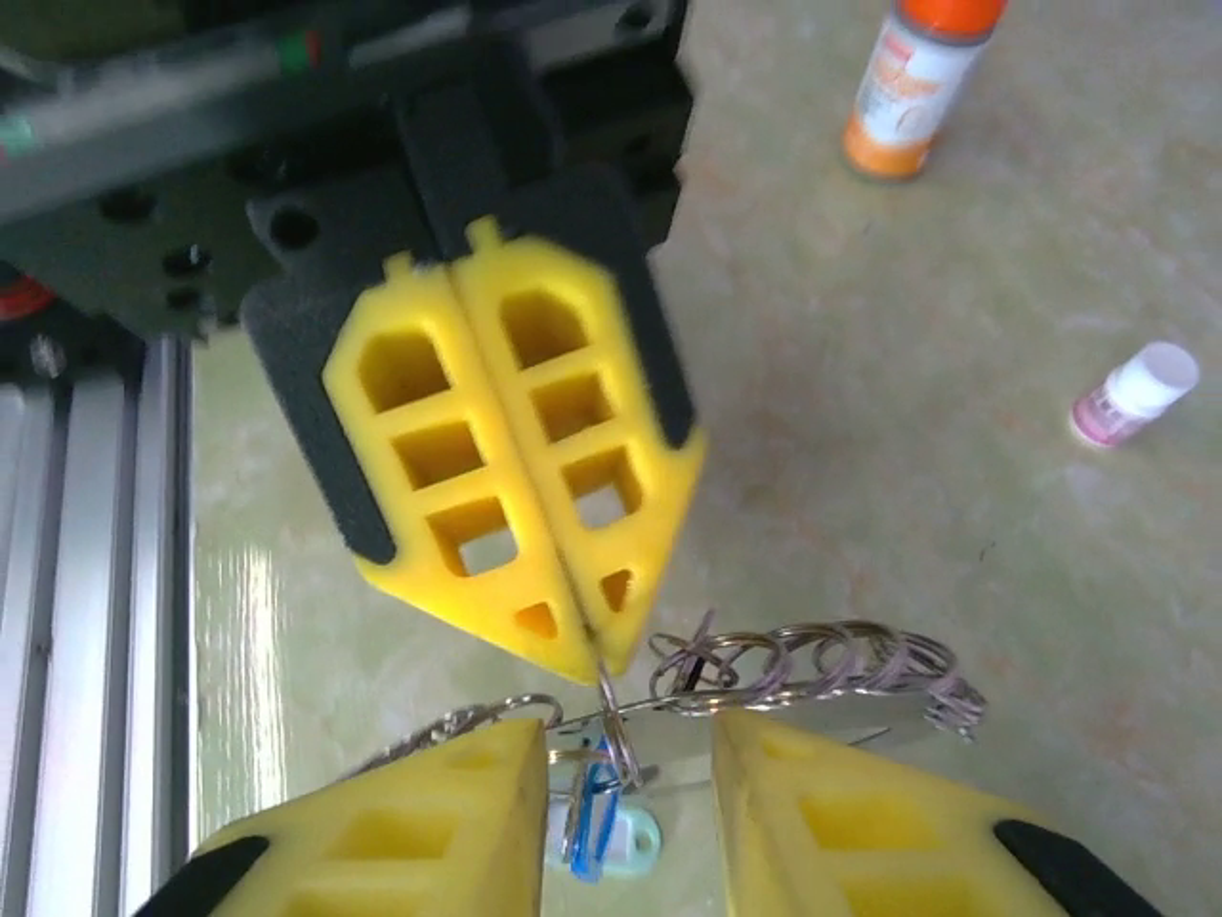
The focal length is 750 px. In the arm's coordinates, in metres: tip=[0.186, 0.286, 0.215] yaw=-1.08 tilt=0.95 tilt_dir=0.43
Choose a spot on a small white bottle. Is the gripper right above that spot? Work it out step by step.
Small white bottle: pixel (1142, 386)
Where the gripper would land: (587, 838)
Gap right in the image ≈ 0.240 m
Gap up in the image ≈ 0.168 m
Image right, in the arm's axes = (cos(yaw), sin(yaw)) = (cos(-1.08), sin(-1.08)) = (0.471, -0.882)
Image up, in the arm's axes = (-sin(yaw), cos(yaw)) = (0.882, 0.471)
Move = gap right × image right + gap up × image up = 0.240 × (0.471, -0.882) + 0.168 × (0.882, 0.471) = (0.261, -0.133) m
Goal = tip + move = (0.186, 0.286) + (0.261, -0.133) = (0.447, 0.153) m
Length of the move = √(0.261² + (-0.133)²) = 0.293 m
Lined up (within 0.02 m)? 0.293 ≥ 0.02, so no
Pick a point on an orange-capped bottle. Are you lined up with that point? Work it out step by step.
Orange-capped bottle: pixel (930, 42)
Where the gripper would land: (587, 838)
Gap right in the image ≈ 0.163 m
Gap up in the image ≈ 0.335 m
Image right, in the arm's axes = (cos(yaw), sin(yaw)) = (cos(-1.08), sin(-1.08)) = (0.471, -0.882)
Image up, in the arm's axes = (-sin(yaw), cos(yaw)) = (0.882, 0.471)
Move = gap right × image right + gap up × image up = 0.163 × (0.471, -0.882) + 0.335 × (0.882, 0.471) = (0.372, 0.014) m
Goal = tip + move = (0.186, 0.286) + (0.372, 0.014) = (0.558, 0.300) m
Length of the move = √(0.372² + 0.014²) = 0.372 m
Lined up (within 0.02 m)? 0.372 ≥ 0.02, so no
